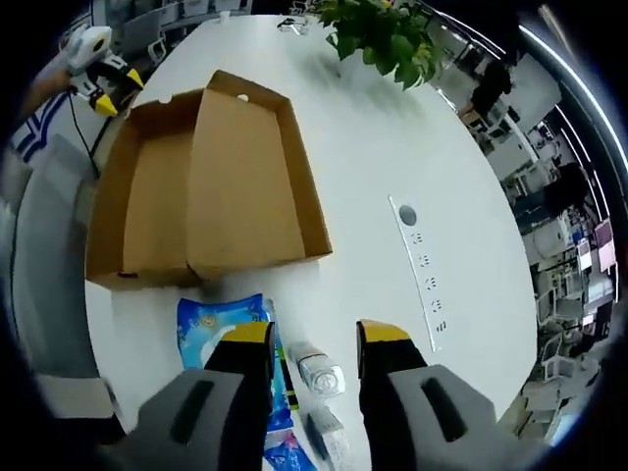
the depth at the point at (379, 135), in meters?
Roughly 0.416 meters.
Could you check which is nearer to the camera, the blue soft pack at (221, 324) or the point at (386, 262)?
Looks like the blue soft pack at (221, 324).
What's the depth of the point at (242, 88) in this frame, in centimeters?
About 27.9 centimeters.
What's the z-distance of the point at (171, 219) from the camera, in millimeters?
The depth is 251 millimeters.
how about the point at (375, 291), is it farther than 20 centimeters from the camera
Yes.
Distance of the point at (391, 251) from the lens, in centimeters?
About 31.4 centimeters from the camera.
